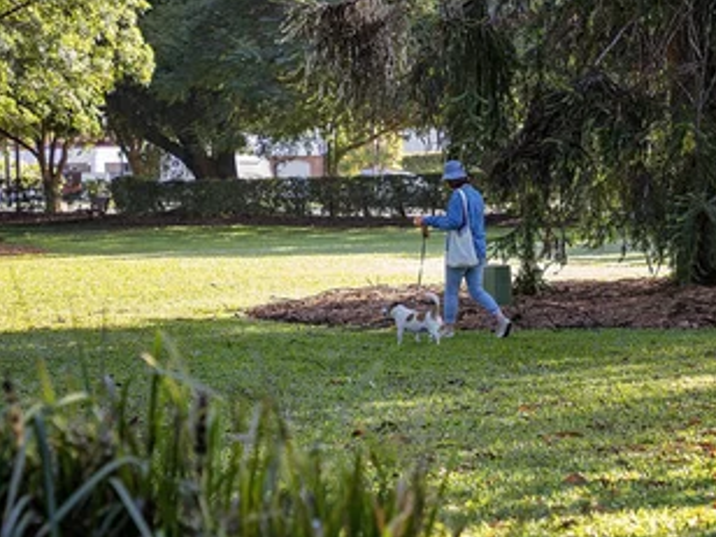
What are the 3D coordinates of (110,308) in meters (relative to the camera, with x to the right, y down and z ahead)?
(-2.87, 0.46, 16.33)

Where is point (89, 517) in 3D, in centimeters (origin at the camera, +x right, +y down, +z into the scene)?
(-53, 49, 277)

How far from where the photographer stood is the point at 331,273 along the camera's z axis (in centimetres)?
2246

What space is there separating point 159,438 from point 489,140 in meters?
11.1

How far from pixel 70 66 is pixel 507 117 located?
17.6 meters

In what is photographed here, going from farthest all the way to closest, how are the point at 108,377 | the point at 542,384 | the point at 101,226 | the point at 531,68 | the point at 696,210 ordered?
the point at 101,226
the point at 531,68
the point at 696,210
the point at 542,384
the point at 108,377

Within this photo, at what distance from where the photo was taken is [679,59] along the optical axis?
14767 mm

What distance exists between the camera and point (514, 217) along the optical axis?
14.8m

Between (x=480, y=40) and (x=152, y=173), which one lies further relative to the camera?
(x=152, y=173)

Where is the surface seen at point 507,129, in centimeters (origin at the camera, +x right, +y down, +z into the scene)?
(155, -144, 1408)

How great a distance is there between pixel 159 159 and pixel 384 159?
13473mm

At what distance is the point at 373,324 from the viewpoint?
1422 cm

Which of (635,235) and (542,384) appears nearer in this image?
(542,384)

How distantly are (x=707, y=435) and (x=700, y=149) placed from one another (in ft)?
18.4

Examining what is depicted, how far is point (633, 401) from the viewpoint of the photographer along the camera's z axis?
8.92 metres

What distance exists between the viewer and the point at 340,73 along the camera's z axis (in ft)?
49.3

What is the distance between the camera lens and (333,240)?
1368 inches

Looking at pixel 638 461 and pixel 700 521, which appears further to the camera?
pixel 638 461

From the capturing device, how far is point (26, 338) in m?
13.7

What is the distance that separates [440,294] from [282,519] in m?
14.2

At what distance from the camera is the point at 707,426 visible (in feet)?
25.9

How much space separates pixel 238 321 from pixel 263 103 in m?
26.1

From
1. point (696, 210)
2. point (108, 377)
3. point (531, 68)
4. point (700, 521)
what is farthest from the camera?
point (531, 68)
